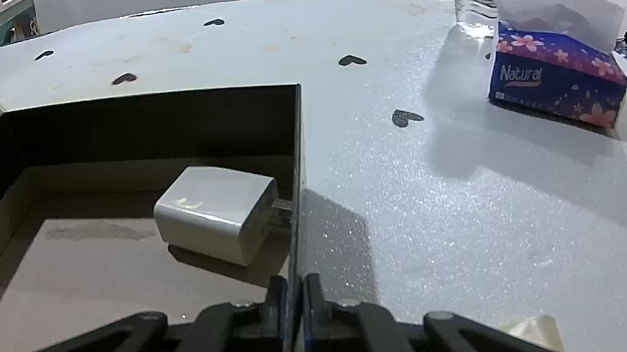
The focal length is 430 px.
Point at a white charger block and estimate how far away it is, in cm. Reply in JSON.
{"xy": [213, 212], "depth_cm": 20.0}
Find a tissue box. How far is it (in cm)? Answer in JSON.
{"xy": [551, 72], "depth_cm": 28.4}
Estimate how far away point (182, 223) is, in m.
0.20
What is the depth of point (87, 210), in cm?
24.8
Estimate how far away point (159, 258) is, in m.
0.22
